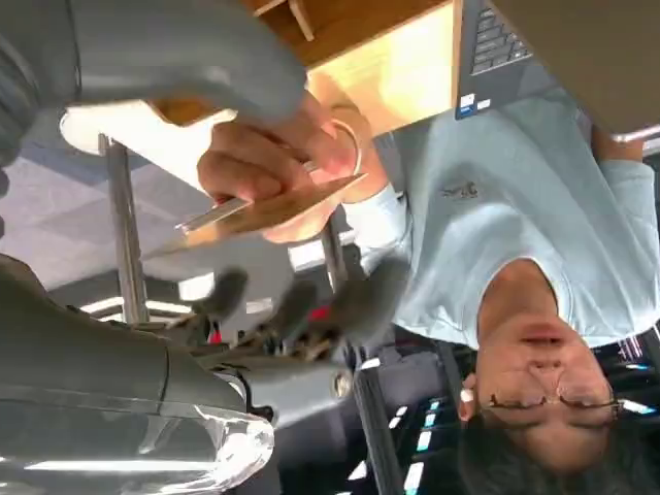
<question>whats closer to the camera point (566, 124) or point (365, 32)</question>
<answer>I'd say point (365, 32).</answer>
<question>What's the distance from my viewpoint to point (62, 159)?</question>
<answer>Around 173.2cm.</answer>
<question>Straight-line distance, point (62, 159) to point (383, 440)?</question>
<answer>Best guess: 279.0cm.</answer>
<question>How do point (383, 440) and point (617, 290) compare, which is closer to the camera?</question>
<answer>It looks like point (617, 290) is nearer.</answer>
<question>Give me the depth of point (73, 291).</question>
<answer>It's roughly 305.1cm from the lens.</answer>
<question>Would you say point (601, 92) sits under 10cm away from the camera? (yes/no)</question>
<answer>No.</answer>
